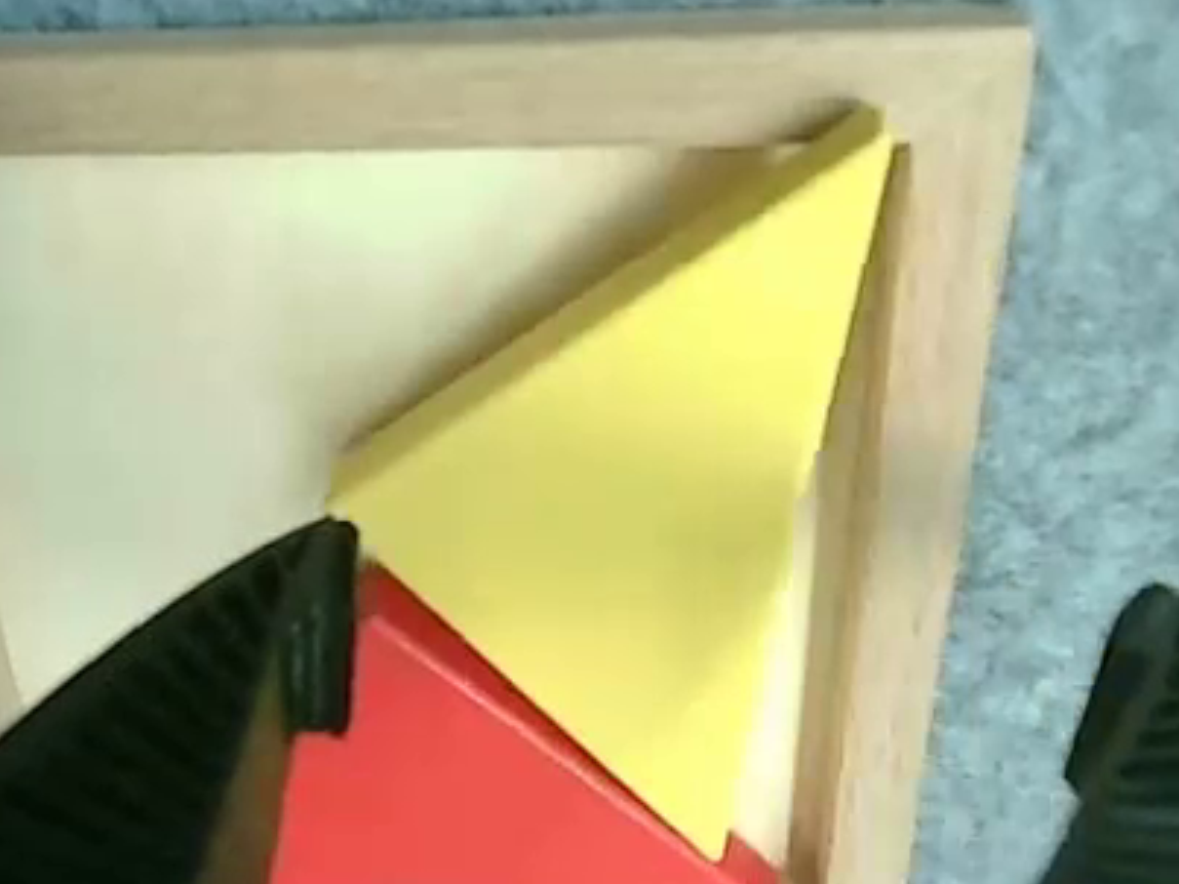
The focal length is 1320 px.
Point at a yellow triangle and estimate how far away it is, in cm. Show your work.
Location: (583, 499)
Endpoints: (429, 398), (802, 486)
Apparent size = √((802 - 429)² + (486 - 398)²) = 383 px
True size ≈ 4.0 cm
Depth = focal length × true size / apparent size = 1320 × 4.0 / 383 = 13.8 cm
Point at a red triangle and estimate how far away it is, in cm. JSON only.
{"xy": [454, 794], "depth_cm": 16.3}
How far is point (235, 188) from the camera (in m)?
0.13
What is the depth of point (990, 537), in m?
0.15
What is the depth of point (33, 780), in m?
0.09
